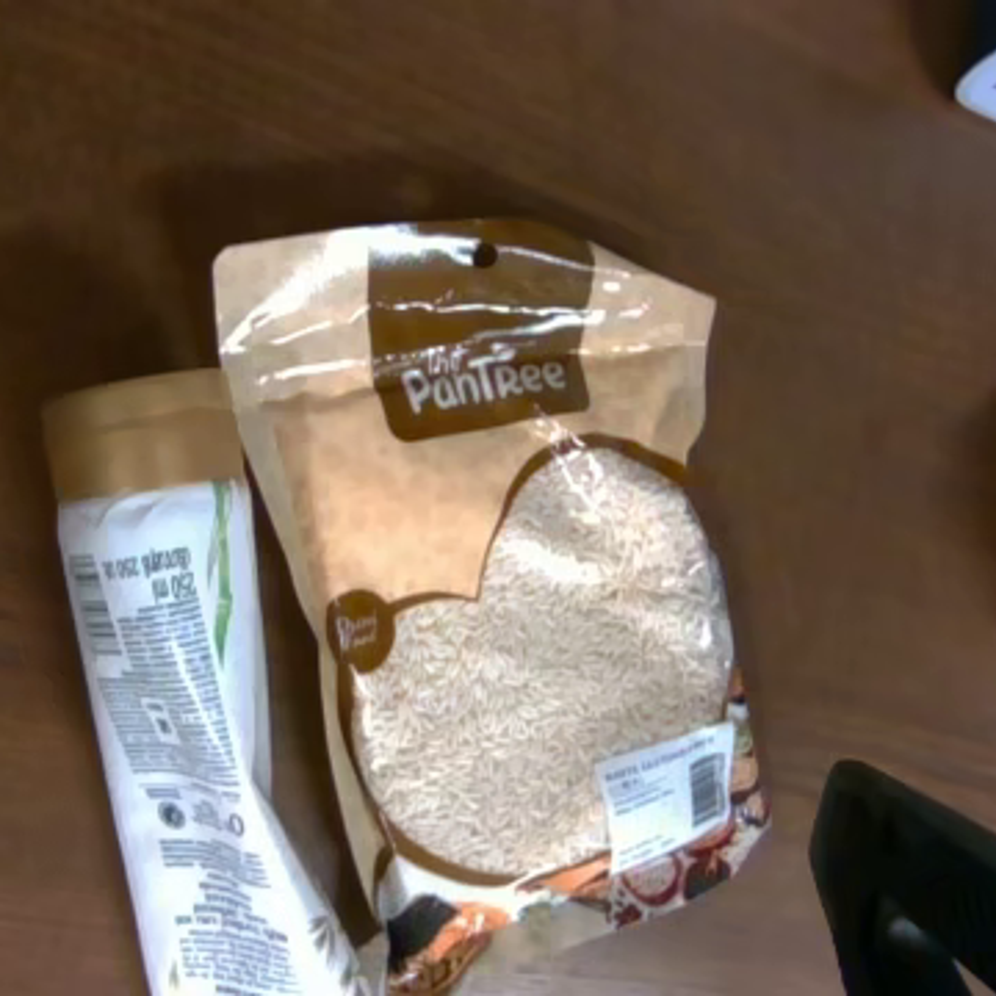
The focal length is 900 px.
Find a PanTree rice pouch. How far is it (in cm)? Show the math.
Location: (463, 361)
Opposite edges: (438, 225), (624, 925)
Span in the image = sqrt((624 - 438)^2 + (925 - 225)^2) = 724 px
Physical span: about 22.3 cm
Distance from the camera = focal length * physical span / span in the image = 900 * 22.3 / 724 = 27.7 cm
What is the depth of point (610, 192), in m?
0.305
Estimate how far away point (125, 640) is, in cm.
21.4
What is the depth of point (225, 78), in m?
0.265
